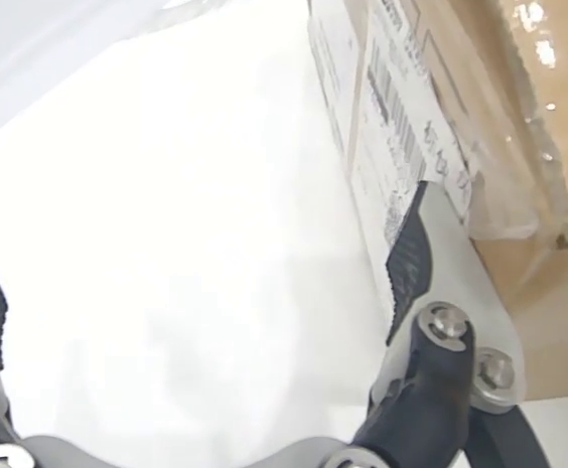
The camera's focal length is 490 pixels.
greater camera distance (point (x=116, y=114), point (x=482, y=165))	point (x=116, y=114)
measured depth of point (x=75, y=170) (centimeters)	29
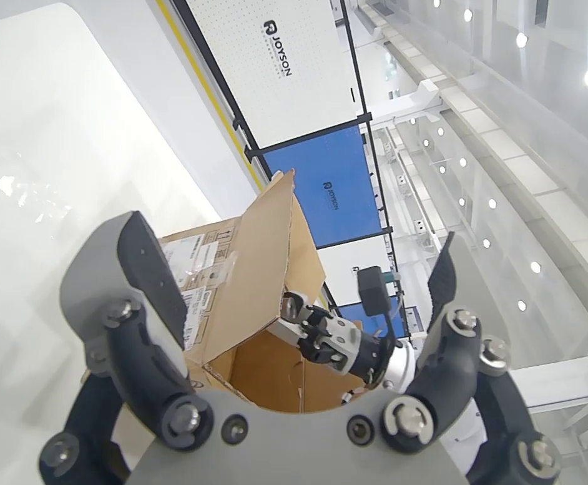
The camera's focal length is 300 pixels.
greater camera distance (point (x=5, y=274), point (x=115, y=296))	point (x=5, y=274)
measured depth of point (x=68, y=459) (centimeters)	7
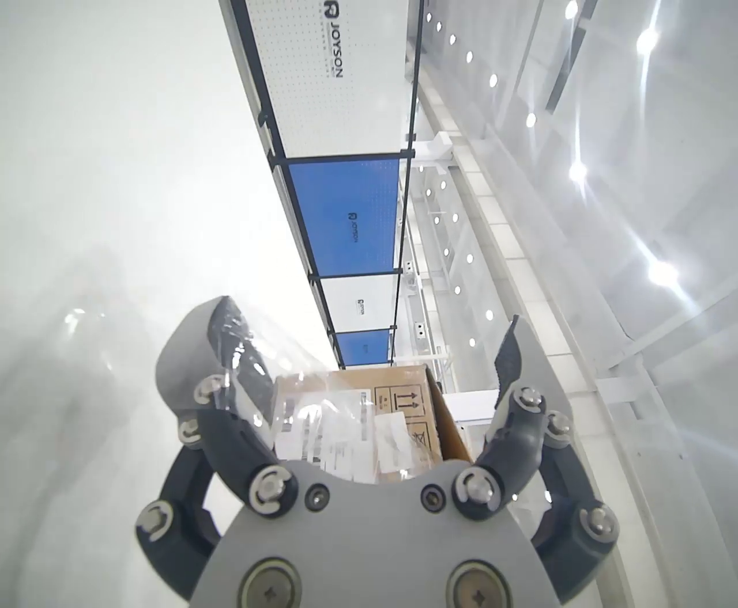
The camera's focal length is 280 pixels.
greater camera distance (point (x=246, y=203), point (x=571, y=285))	point (x=571, y=285)
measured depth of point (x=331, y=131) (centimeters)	206
